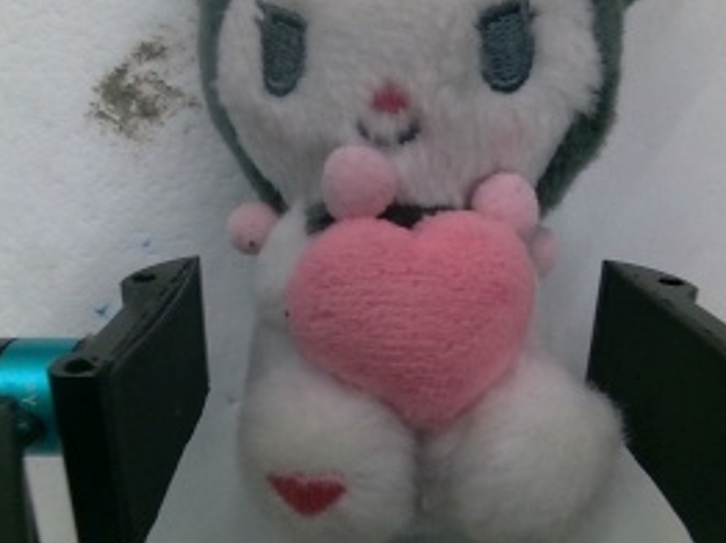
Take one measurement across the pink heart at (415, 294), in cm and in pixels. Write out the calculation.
Physical size ≈ 2.4 cm
Opposite edges: (360, 386), (466, 211)
Apparent size = sqrt((466 - 360)^2 + (386 - 211)^2) = 205 px
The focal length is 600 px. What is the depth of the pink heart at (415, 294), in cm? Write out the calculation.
Depth = focal length * physical size / apparent size = 600 * 2.4 / 205 = 7.0 cm
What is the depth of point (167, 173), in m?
0.13
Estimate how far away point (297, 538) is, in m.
0.06
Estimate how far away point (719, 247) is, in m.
0.12
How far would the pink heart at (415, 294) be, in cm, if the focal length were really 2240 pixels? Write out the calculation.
Depth = focal length * physical size / apparent size = 2240 * 2.4 / 205 = 26.2 cm
